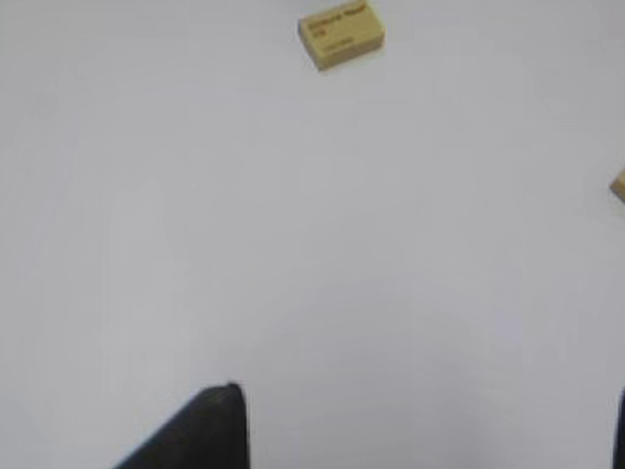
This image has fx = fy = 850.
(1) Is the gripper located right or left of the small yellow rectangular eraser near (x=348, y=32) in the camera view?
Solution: right
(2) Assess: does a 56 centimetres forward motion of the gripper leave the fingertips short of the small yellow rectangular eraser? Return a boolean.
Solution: false
